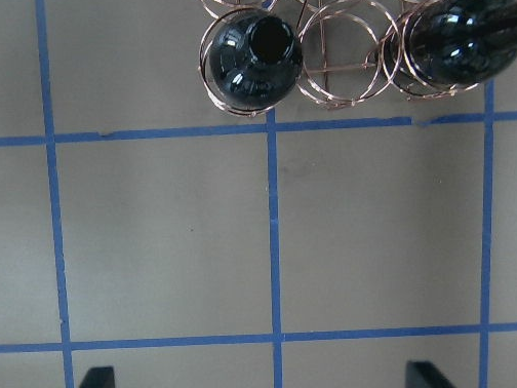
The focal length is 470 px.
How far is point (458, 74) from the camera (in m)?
0.36
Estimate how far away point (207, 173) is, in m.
0.53
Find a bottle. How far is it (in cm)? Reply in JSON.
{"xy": [254, 54], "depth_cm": 26.5}
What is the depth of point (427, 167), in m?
0.52
